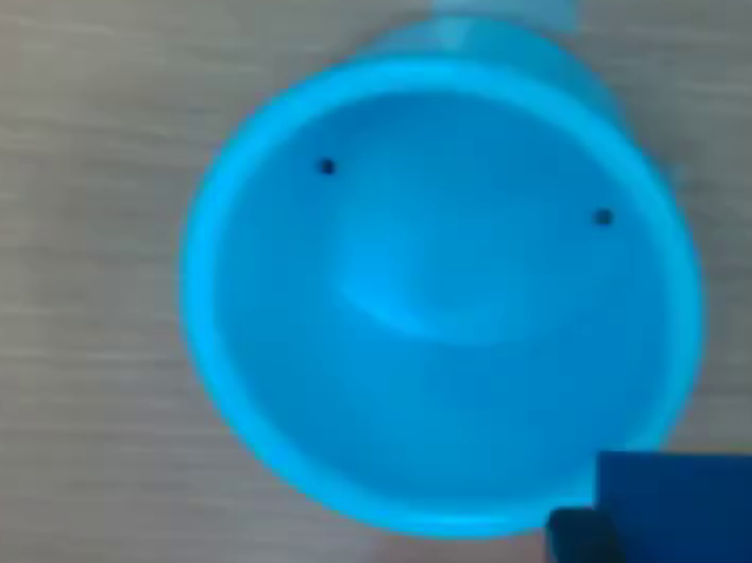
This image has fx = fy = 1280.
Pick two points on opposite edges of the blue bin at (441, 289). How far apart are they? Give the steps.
Physical size: about 9.7 cm
Opposite edges: (201, 375), (653, 166)
Apparent size = sqrt((653 - 201)^2 + (375 - 166)^2) = 498 px
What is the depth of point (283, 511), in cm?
34.9
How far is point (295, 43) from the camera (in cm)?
30.6
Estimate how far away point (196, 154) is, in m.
0.32
